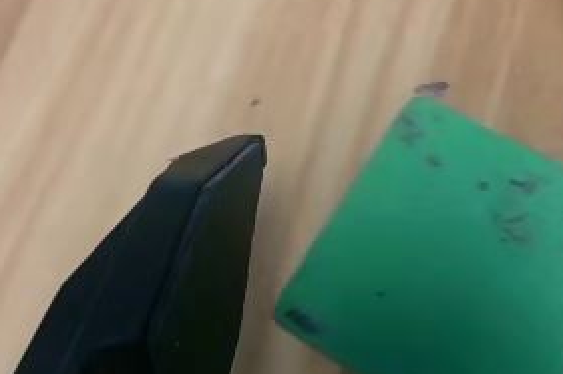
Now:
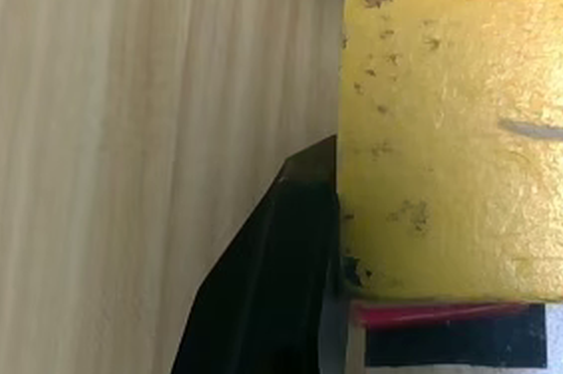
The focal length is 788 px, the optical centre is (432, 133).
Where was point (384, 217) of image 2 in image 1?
moved
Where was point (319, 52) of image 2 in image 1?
out of view
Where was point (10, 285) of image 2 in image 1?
out of view
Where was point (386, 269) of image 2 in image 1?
moved
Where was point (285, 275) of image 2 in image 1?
on the gripper
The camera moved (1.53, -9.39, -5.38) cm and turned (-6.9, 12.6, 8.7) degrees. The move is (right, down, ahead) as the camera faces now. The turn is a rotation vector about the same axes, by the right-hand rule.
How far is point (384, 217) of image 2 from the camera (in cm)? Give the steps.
In image 1: it moved, so can't triangulate
Depth ~ 10.2 cm
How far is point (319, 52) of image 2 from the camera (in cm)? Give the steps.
In image 1: out of view, so can't triangulate
Depth ~ 24.0 cm
